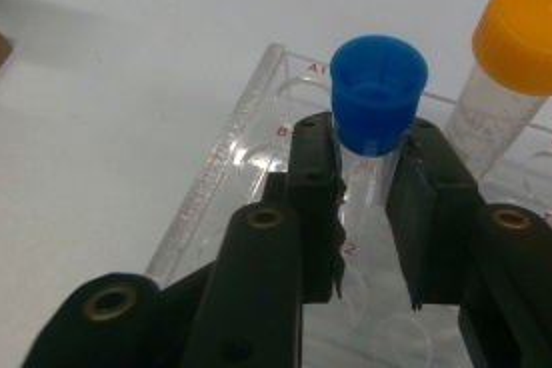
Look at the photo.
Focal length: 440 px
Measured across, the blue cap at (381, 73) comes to 0.013 metres.
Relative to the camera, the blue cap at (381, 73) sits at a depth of 0.065 metres.
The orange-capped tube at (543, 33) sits 0.073 metres from the camera.
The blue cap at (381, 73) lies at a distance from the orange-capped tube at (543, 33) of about 0.030 metres.
